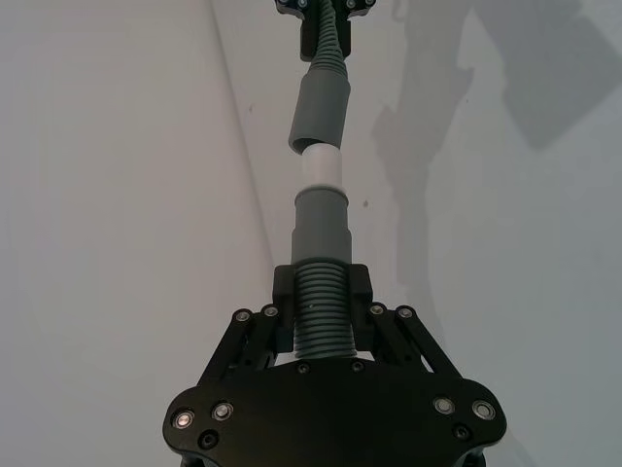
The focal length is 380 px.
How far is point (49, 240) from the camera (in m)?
0.372
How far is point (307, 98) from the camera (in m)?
0.187
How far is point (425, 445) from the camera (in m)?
0.096
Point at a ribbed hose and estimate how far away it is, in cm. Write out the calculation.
Pixel: (323, 320)
Edge pixels: (298, 311), (348, 308)
Size in pixels = √((348 - 298)² + (311 - 308)²) = 50 px
Physical size ≈ 2.0 cm
Depth = focal length × physical size / size in pixels = 380 × 2.0 / 50 = 15.2 cm
